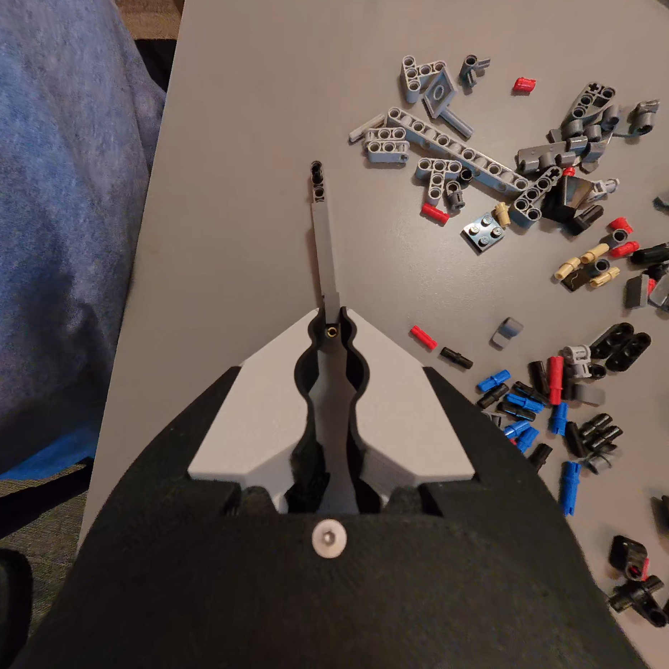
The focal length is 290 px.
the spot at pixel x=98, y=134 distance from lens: 15.2 cm.
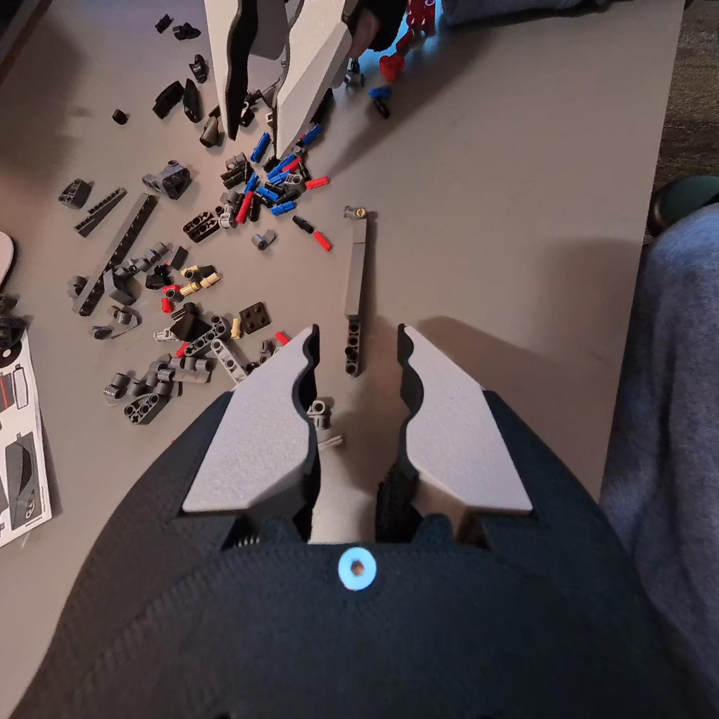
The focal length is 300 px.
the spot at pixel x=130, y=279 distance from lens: 22.1 cm.
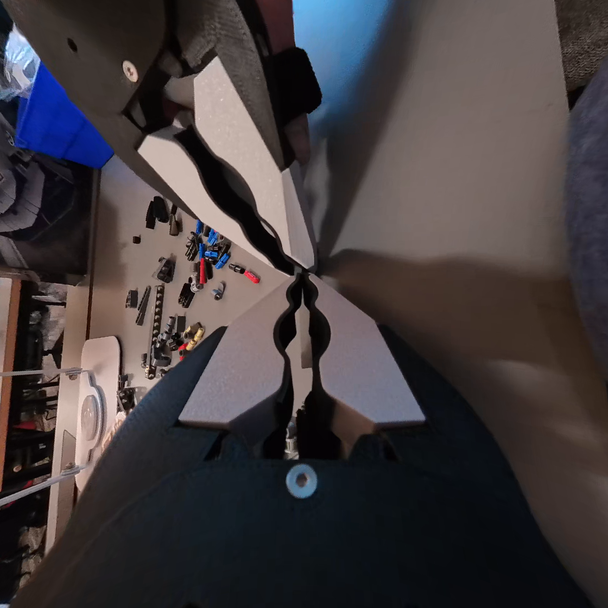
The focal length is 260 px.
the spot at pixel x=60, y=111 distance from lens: 32.7 cm.
